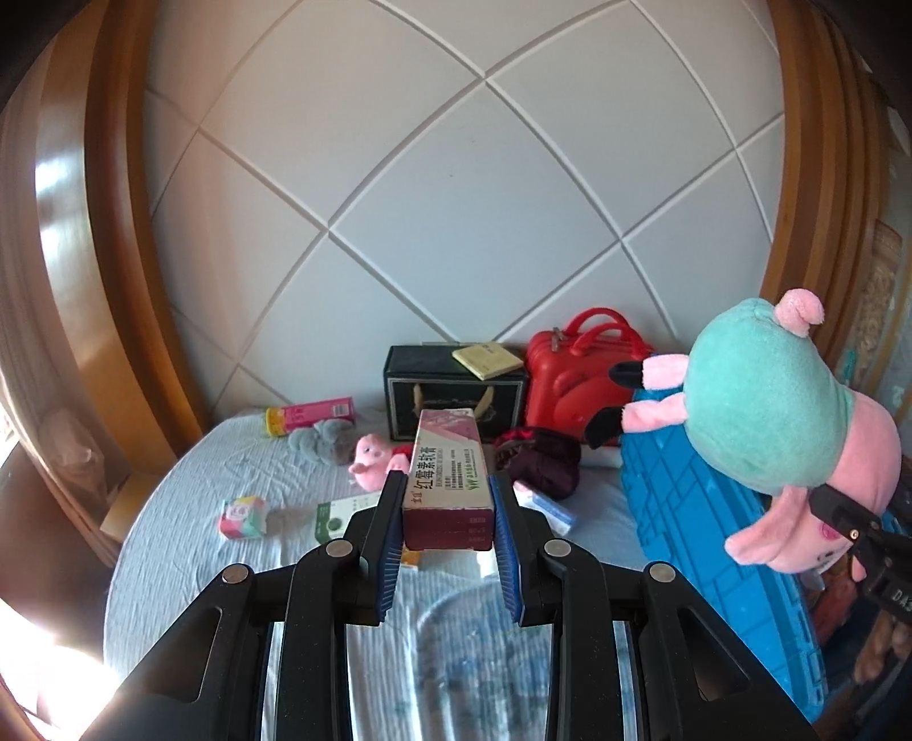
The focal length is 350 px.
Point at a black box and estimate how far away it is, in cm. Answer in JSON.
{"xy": [451, 387], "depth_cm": 67.7}
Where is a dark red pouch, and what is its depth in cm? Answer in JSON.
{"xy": [542, 459], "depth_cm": 61.6}
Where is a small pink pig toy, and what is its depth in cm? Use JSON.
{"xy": [371, 454], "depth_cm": 64.0}
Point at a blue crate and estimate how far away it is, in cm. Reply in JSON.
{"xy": [696, 513], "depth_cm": 34.0}
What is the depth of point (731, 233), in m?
0.59
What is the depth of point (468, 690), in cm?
35.8
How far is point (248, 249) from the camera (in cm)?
62.7
